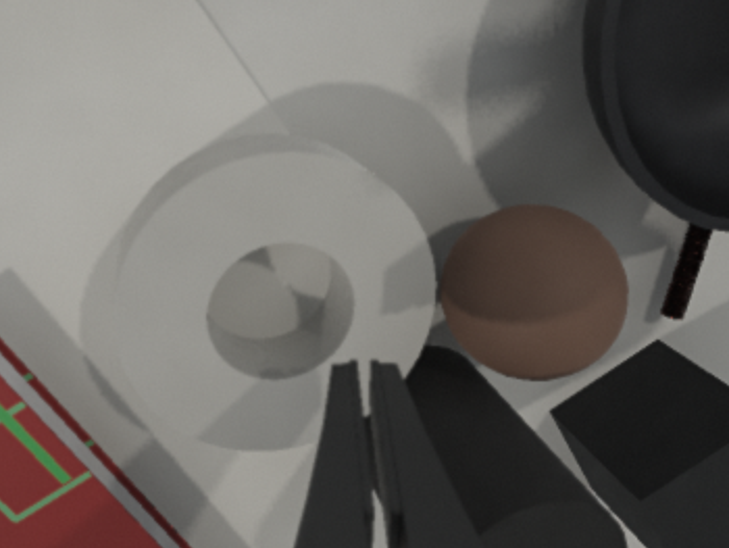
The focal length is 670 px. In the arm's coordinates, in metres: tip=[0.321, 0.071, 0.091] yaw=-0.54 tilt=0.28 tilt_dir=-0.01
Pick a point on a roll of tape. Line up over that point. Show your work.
Roll of tape: at (230, 221)
Spot straight below the gripper: (313, 297)
Gap right in the picture ≈ -0.021 m
Gap up in the picture ≈ 0.028 m
Picture right, in the arm's axes = (cos(yaw), sin(yaw)) = (cos(-0.54), sin(-0.54)) = (0.858, -0.514)
Picture up, in the arm's axes = (-sin(yaw), cos(yaw)) = (0.514, 0.858)
Move = gap right × picture right + gap up × picture up = -0.021 × (0.858, -0.514) + 0.028 × (0.514, 0.858) = (-0.004, 0.035) m
New position = tip + move = (0.321, 0.071) + (-0.004, 0.035) = (0.317, 0.106) m
Distance to move = √((-0.004)² + 0.035²) = 0.035 m
Already lined up (within 0.02 m)? 0.035 ≥ 0.02, so no
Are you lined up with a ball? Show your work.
Ball: at (534, 292)
Spot straight below the gripper: (313, 297)
Gap right in the picture ≈ 0.036 m
Gap up in the picture ≈ 0.012 m
Picture right, in the arm's axes = (cos(yaw), sin(yaw)) = (cos(-0.54), sin(-0.54)) = (0.858, -0.514)
Picture up, in the arm's axes = (-sin(yaw), cos(yaw)) = (0.514, 0.858)
Move = gap right × picture right + gap up × picture up = 0.036 × (0.858, -0.514) + 0.012 × (0.514, 0.858) = (0.037, -0.008) m
New position = tip + move = (0.321, 0.071) + (0.037, -0.008) = (0.358, 0.063) m
Distance to move = √(0.037² + (-0.008)²) = 0.038 m
Lined up (within 0.02 m)? 0.038 ≥ 0.02, so no
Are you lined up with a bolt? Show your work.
Bolt: at (686, 271)
Spot straight below the gripper: (313, 297)
Gap right in the picture ≈ 0.100 m
Gap up in the picture ≈ -0.003 m
Picture right, in the arm's axes = (cos(yaw), sin(yaw)) = (cos(-0.54), sin(-0.54)) = (0.858, -0.514)
Picture up, in the arm's axes = (-sin(yaw), cos(yaw)) = (0.514, 0.858)
Move = gap right × picture right + gap up × picture up = 0.100 × (0.858, -0.514) + (-0.003) × (0.514, 0.858) = (0.084, -0.054) m
New position = tip + move = (0.321, 0.071) + (0.084, -0.054) = (0.405, 0.017) m
Distance to move = √(0.084² + (-0.054)²) = 0.100 m
Lined up (within 0.02 m)? 0.100 ≥ 0.02, so no
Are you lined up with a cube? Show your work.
Cube: at (680, 459)
Spot straight below the gripper: (313, 297)
Gap right in the picture ≈ 0.081 m
Gap up in the picture ≈ -0.039 m
Picture right, in the arm's axes = (cos(yaw), sin(yaw)) = (cos(-0.54), sin(-0.54)) = (0.858, -0.514)
Picture up, in the arm's axes = (-sin(yaw), cos(yaw)) = (0.514, 0.858)
Move = gap right × picture right + gap up × picture up = 0.081 × (0.858, -0.514) + (-0.039) × (0.514, 0.858) = (0.049, -0.075) m
New position = tip + move = (0.321, 0.071) + (0.049, -0.075) = (0.370, -0.004) m
Distance to move = √(0.049² + (-0.075)²) = 0.090 m
Lined up (within 0.02 m)? 0.090 ≥ 0.02, so no
